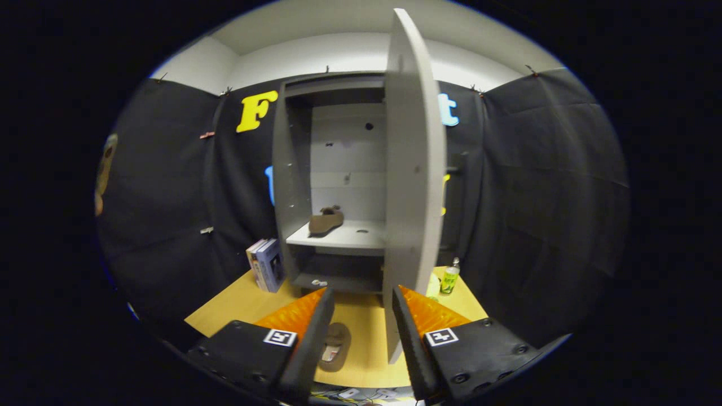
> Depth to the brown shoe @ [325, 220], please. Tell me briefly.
About 62.5 cm.
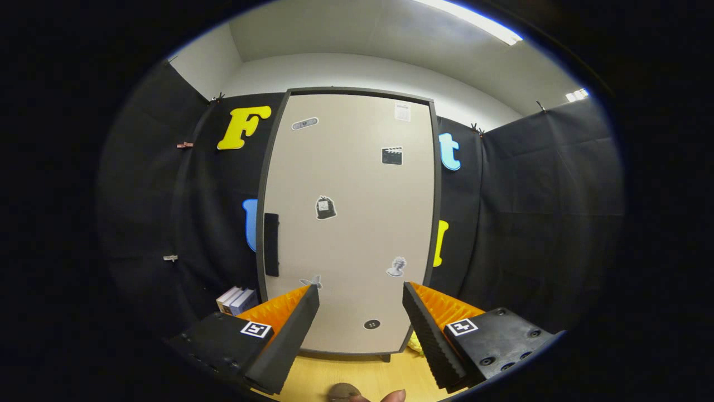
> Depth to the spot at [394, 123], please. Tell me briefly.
About 36.8 cm.
